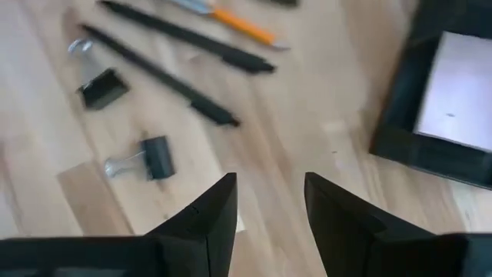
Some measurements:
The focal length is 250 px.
<question>If this photo were rotated 180 degrees, which side would the black binder clip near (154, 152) be on, right or left?</question>
<answer>right</answer>
<question>To centre the black binder clip by trimming the frame, which side should I trim, left or right?</question>
<answer>right</answer>
